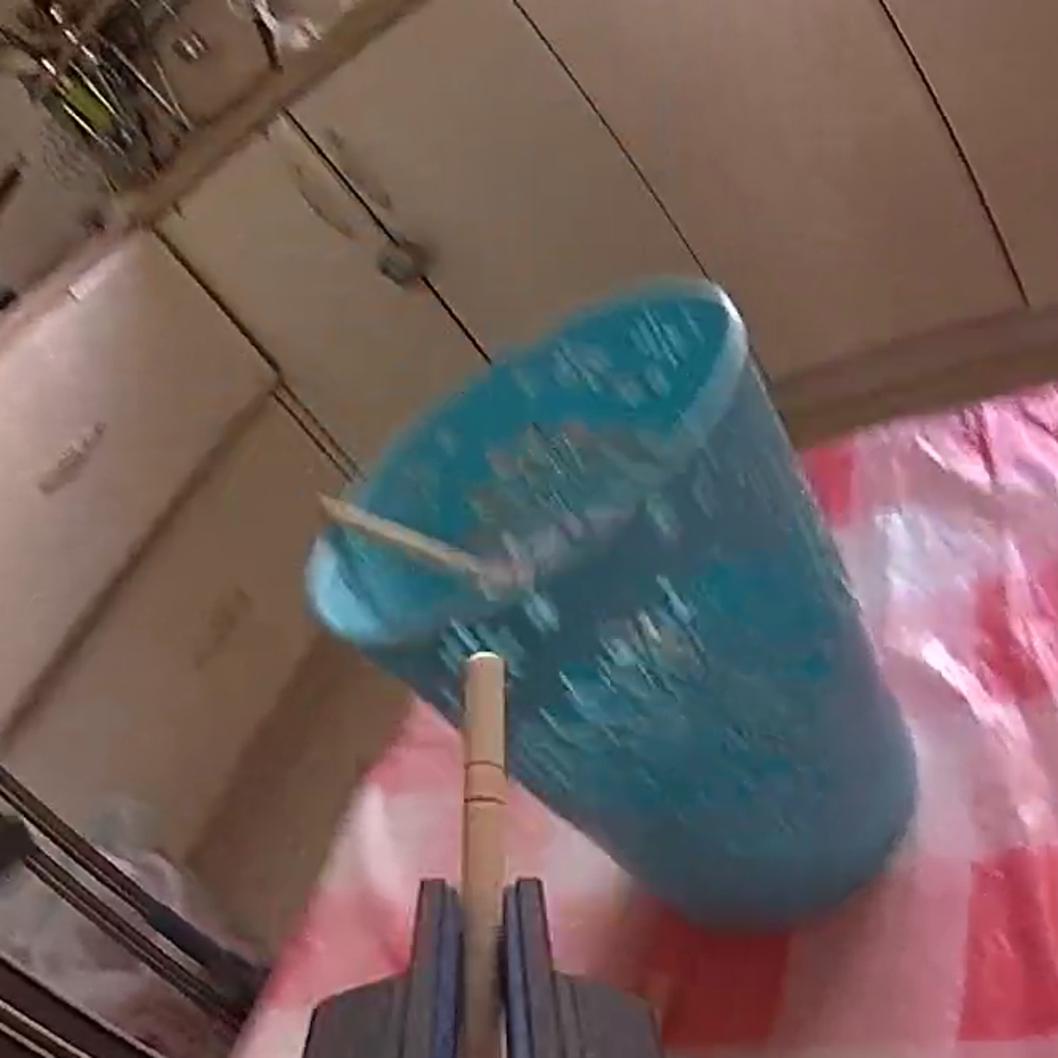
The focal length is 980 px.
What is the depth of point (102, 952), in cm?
91.5
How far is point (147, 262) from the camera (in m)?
1.370
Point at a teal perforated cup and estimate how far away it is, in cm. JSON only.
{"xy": [642, 596], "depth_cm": 20.0}
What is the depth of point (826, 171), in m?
0.975
